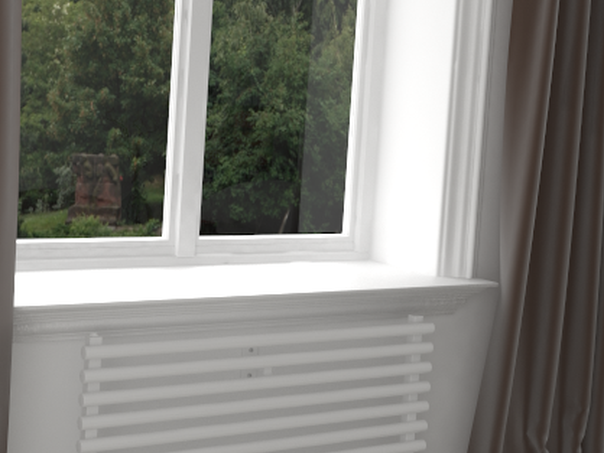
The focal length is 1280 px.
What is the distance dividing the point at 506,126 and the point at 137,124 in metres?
0.90

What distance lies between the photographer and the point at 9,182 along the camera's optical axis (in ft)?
7.92

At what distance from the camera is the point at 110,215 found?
3068mm

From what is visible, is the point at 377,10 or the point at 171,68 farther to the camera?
the point at 377,10

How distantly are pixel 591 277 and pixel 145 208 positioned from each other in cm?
113

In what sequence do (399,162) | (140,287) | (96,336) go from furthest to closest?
(399,162) > (140,287) > (96,336)

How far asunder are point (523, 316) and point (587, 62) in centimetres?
66

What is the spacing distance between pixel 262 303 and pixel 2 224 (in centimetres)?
66

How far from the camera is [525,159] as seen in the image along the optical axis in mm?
3104

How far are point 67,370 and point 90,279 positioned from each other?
264 millimetres

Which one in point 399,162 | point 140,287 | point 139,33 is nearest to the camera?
point 140,287

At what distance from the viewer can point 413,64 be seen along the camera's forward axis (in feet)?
10.8

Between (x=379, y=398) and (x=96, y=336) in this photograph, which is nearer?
(x=96, y=336)

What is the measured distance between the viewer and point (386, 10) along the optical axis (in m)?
3.38

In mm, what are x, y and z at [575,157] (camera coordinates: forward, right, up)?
(3150, 679, 170)

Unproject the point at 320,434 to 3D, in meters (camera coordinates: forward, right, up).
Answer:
(2.91, 0.04, -0.47)

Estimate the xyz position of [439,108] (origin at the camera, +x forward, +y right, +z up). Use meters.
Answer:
(3.20, 0.35, 0.30)

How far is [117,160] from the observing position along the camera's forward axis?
3.06 meters

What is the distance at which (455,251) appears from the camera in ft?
10.6

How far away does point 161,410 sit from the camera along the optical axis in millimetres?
2683

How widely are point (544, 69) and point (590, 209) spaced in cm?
39

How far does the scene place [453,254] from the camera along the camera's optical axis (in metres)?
3.23
